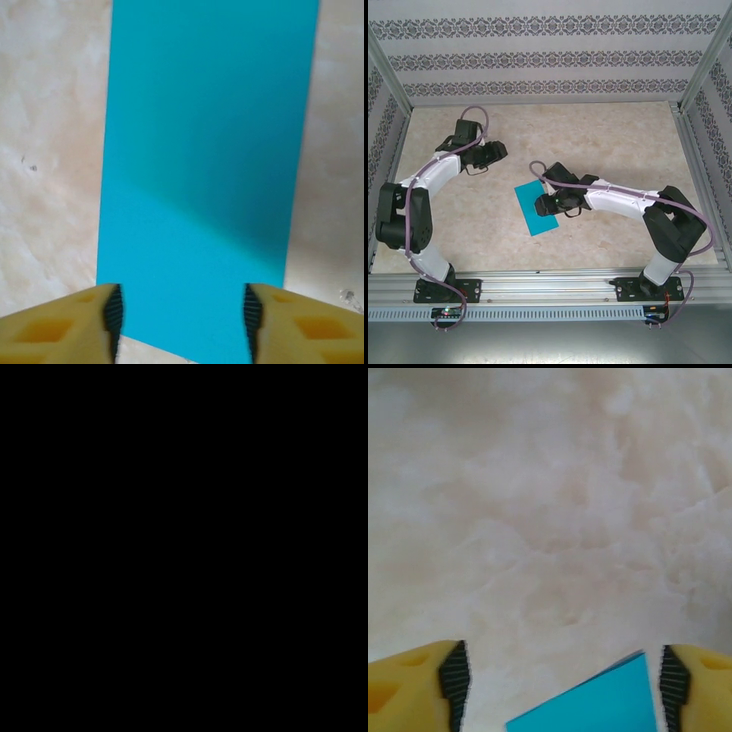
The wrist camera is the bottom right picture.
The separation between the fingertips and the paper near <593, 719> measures 6.4 in.
